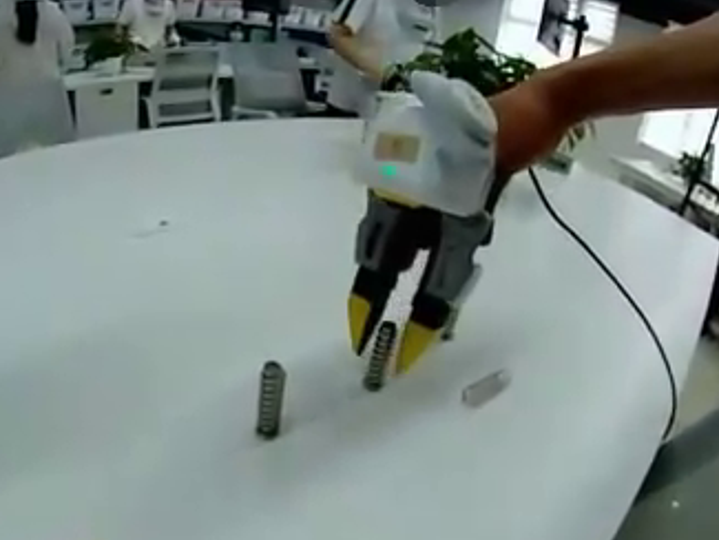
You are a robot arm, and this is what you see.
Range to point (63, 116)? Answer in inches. About 44.8 inches.
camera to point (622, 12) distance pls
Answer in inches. About 175.8 inches.
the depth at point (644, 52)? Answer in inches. About 10.4 inches.
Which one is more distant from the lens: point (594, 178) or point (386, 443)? Point (594, 178).
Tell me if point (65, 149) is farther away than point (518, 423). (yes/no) Yes.
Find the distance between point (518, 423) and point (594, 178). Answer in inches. About 63.0 inches.
